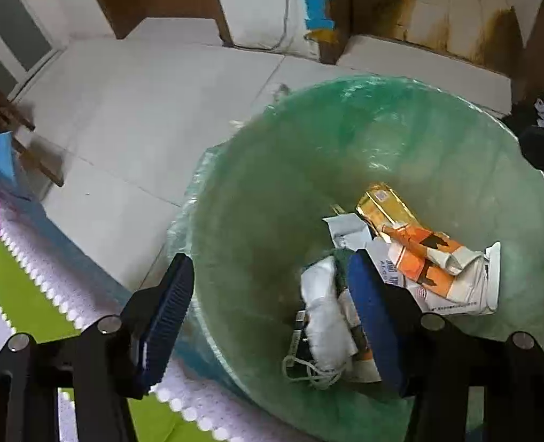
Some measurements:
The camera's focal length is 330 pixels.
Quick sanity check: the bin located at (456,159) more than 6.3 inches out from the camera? Yes.
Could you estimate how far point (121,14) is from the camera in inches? Its depth is about 63 inches.
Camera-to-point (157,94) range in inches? Roughly 57 inches.
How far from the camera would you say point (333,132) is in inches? About 10 inches from the camera.
